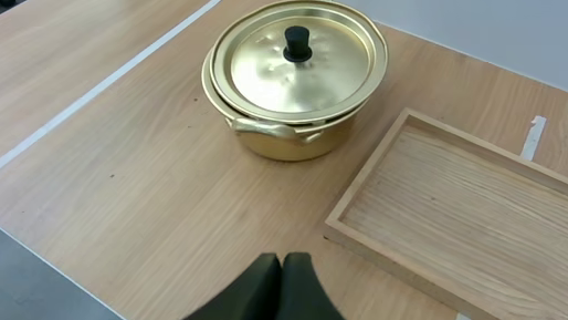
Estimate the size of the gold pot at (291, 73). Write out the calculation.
Actual size ≈ 17.6 cm
Edge pixels: (247, 146), (334, 2)
Size in pixels = √((334 - 247)² + (146 - 2)²) = 168 px
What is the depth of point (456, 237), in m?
0.371
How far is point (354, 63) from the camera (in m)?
0.408
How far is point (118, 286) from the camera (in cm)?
34.5
